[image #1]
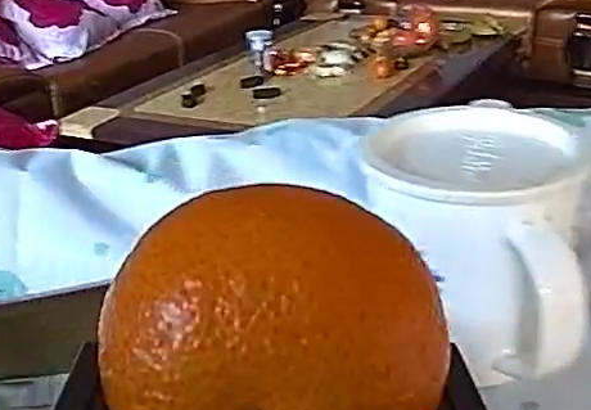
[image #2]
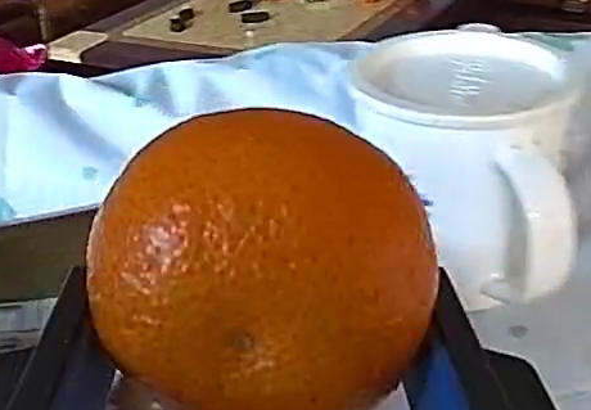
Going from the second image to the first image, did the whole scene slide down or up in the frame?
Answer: down
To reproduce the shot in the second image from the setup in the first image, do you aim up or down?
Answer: down
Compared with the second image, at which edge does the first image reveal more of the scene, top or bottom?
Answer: top
